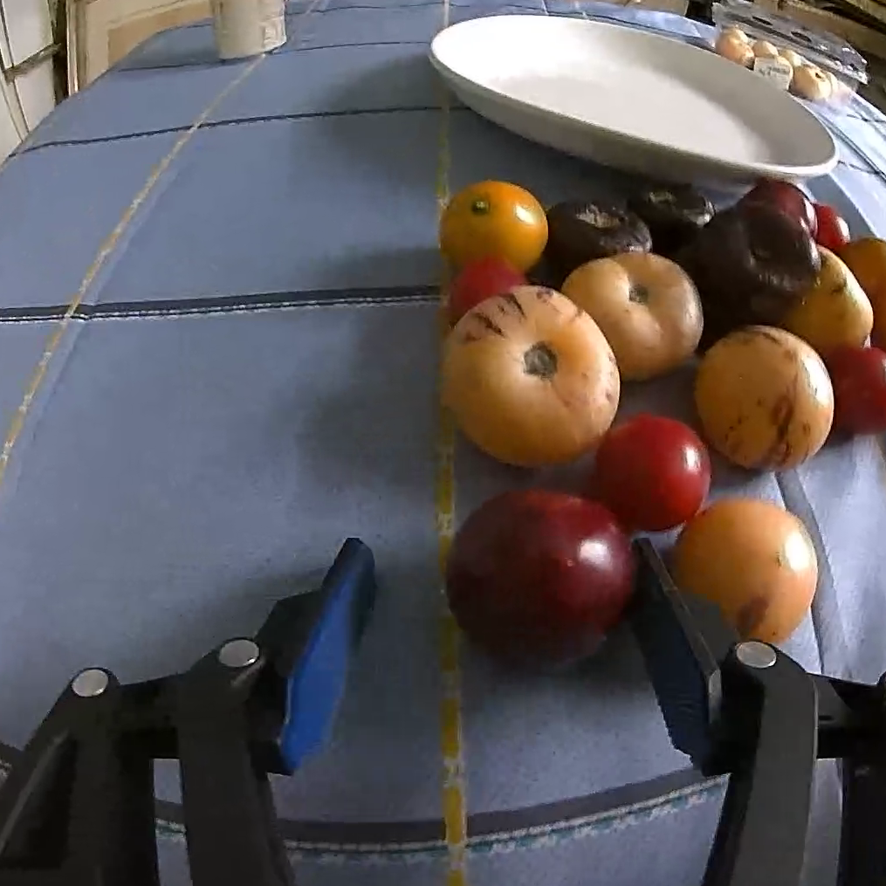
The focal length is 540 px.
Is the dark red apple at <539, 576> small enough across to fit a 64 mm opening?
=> yes
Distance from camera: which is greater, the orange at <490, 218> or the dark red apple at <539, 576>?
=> the orange
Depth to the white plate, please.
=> 313 mm
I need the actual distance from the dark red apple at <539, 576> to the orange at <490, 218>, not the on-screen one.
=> 117 mm
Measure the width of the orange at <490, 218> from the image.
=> 36 mm
